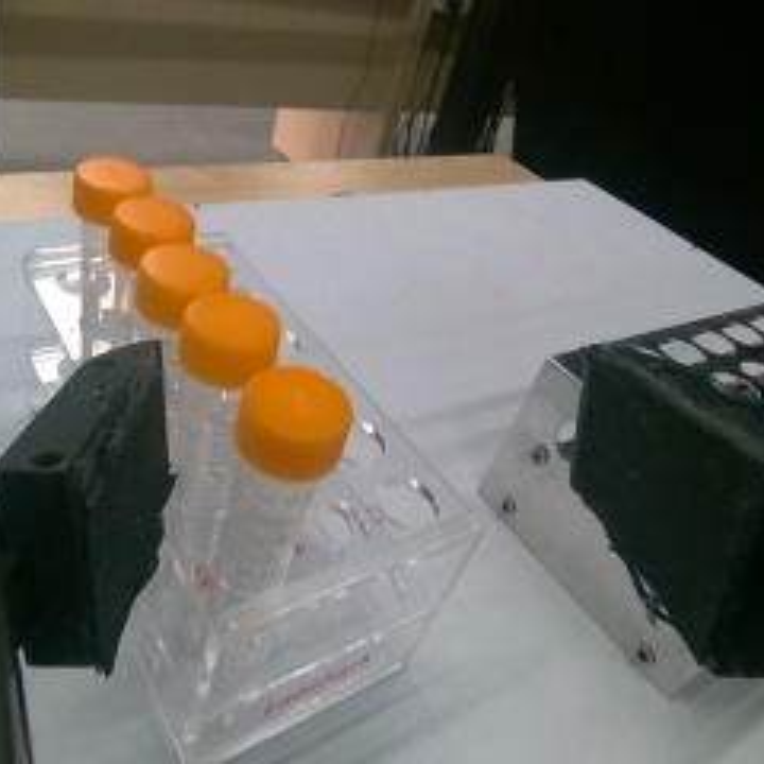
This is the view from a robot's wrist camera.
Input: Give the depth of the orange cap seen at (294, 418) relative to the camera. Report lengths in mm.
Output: ~123 mm
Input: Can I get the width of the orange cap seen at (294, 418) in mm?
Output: ~19 mm
